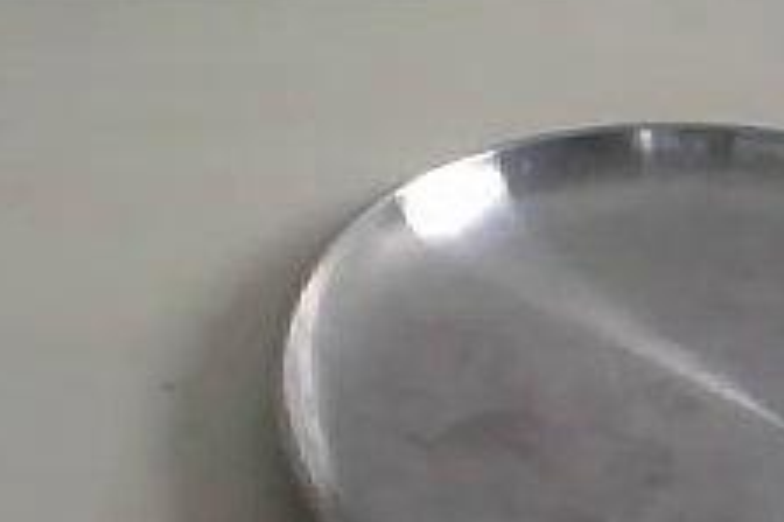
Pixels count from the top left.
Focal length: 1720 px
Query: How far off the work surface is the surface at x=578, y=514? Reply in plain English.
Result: It's 0.0 in up.
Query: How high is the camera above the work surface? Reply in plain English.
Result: It's 10.3 in up.
